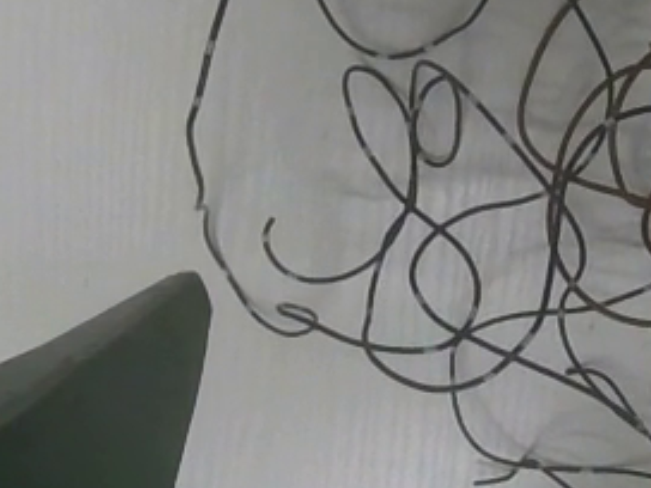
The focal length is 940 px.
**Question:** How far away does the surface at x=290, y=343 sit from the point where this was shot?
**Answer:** 11.5 inches.

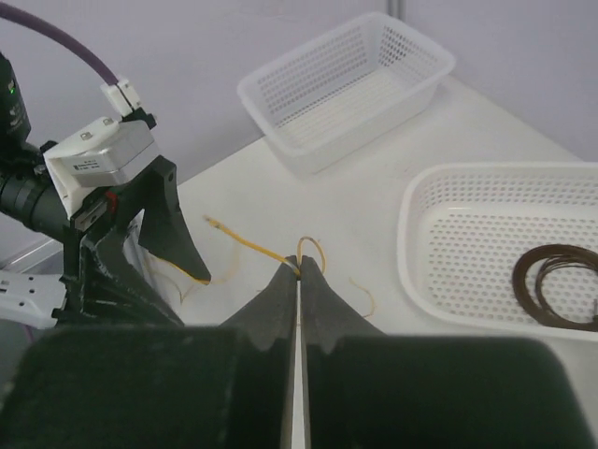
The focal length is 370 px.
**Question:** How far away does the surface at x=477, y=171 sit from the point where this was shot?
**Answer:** 21.0 inches.

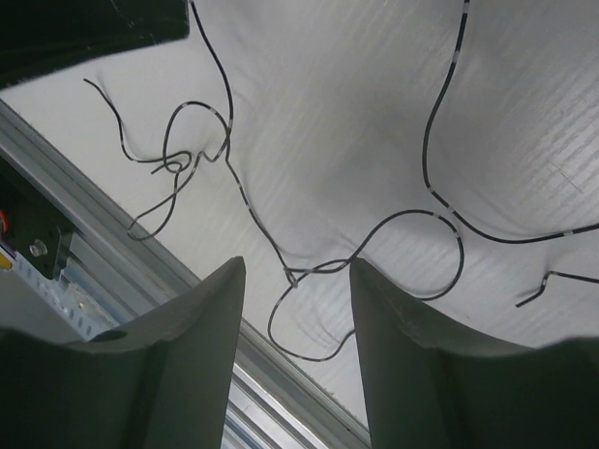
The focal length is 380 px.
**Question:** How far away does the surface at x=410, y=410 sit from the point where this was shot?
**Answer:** 2.8 inches.

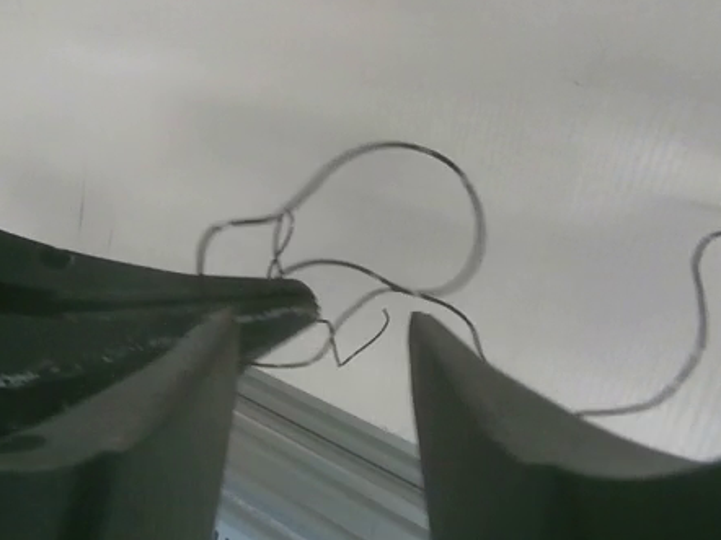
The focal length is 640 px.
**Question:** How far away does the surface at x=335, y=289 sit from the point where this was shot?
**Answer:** 16.3 inches.

